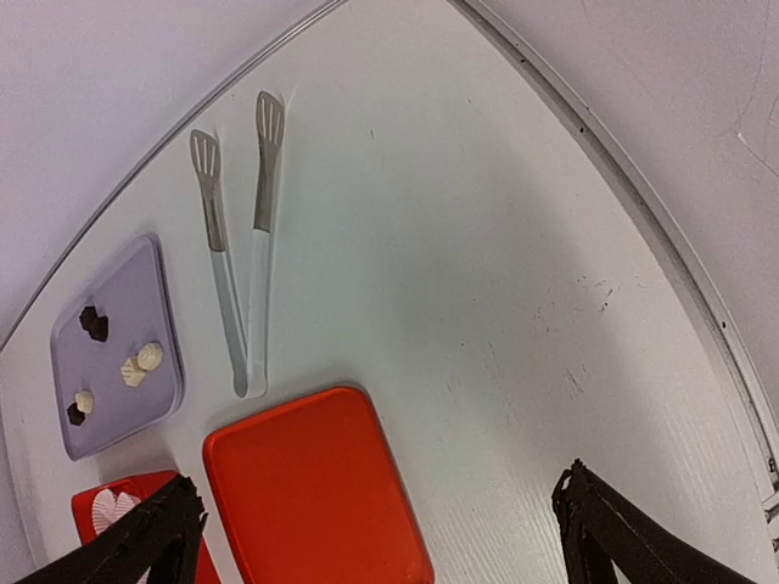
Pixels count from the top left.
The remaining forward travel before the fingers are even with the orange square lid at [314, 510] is 5.4 inches.
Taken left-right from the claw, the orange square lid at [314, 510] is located 2.0 inches left.
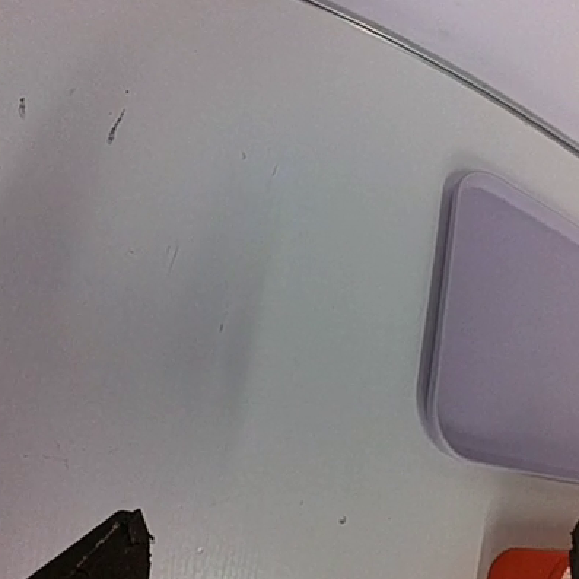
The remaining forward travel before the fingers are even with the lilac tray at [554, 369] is 9.4 inches.
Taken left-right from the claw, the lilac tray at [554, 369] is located 5.8 inches right.
